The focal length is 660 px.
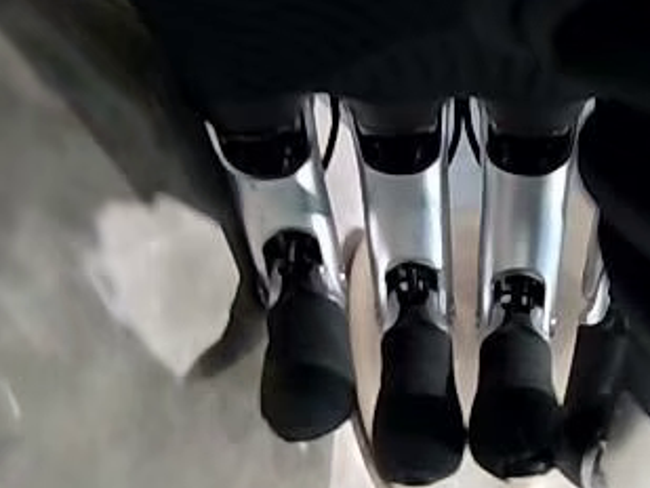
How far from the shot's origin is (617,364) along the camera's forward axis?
0.093 metres

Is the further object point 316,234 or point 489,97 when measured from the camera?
point 316,234

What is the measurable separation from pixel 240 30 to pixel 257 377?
0.070m

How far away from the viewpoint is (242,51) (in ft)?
0.262

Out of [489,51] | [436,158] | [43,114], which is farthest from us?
[436,158]

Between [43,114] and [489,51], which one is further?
[43,114]

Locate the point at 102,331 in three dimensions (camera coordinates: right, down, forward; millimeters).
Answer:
(-28, 12, 95)

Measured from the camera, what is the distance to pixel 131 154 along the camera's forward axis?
0.107 metres

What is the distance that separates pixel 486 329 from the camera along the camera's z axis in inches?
5.15

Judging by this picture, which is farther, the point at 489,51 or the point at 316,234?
the point at 316,234

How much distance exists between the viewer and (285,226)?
0.126 metres

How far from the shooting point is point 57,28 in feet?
0.326

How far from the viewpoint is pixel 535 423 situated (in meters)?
0.107

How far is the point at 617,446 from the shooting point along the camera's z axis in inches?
3.50

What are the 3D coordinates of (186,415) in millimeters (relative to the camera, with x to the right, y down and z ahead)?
(-21, 27, 107)

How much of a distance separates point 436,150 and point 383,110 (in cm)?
1.7

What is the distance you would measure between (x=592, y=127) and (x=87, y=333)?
0.066 meters

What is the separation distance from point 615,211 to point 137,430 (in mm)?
70

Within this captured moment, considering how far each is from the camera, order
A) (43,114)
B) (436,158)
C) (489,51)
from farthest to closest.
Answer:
(436,158) → (43,114) → (489,51)

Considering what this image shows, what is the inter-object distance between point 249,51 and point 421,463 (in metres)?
0.070

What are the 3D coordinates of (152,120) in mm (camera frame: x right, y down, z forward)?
(-25, -17, 115)

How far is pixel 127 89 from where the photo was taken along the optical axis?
0.110m
